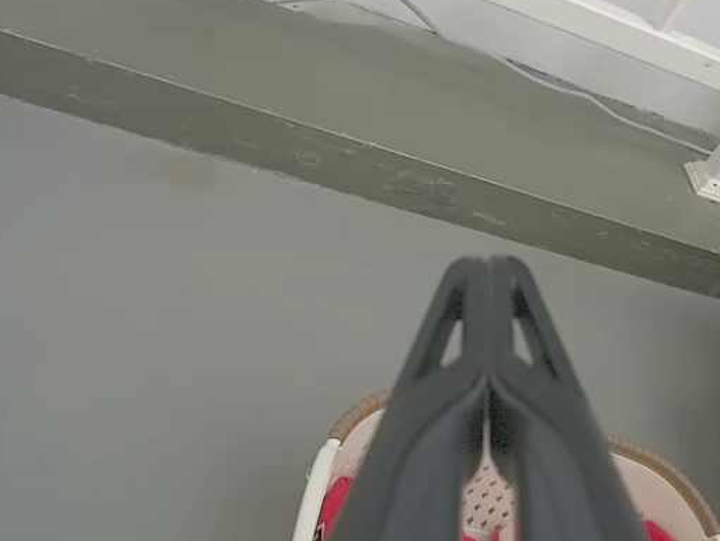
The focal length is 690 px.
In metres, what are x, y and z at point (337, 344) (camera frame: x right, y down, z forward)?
(-0.019, 0.069, 0.655)

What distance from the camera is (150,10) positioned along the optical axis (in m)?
0.81

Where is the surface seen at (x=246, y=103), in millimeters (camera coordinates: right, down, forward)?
(-118, -177, 742)

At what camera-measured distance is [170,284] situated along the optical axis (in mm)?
653

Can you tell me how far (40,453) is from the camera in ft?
1.72

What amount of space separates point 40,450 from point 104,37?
0.44 metres

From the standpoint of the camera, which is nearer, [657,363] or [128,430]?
[128,430]

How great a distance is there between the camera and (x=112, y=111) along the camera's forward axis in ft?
2.48

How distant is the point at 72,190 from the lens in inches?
27.35

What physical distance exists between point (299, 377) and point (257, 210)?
0.681 ft

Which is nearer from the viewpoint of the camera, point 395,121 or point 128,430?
point 128,430

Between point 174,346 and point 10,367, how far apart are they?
0.12 metres

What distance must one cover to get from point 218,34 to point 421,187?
0.30m

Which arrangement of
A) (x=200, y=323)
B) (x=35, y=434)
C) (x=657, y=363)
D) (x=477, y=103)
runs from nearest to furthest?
(x=35, y=434) < (x=200, y=323) < (x=657, y=363) < (x=477, y=103)

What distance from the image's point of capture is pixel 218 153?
778mm

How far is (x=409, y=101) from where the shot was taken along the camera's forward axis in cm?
84.0

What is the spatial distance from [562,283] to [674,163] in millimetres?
309

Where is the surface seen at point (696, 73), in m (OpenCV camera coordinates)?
(0.412, -0.242, 0.787)

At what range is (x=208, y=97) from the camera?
734mm

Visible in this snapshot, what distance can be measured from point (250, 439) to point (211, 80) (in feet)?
1.28

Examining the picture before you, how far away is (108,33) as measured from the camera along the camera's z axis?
2.490 ft

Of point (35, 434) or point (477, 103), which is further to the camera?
point (477, 103)

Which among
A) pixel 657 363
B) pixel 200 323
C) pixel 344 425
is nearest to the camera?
pixel 344 425
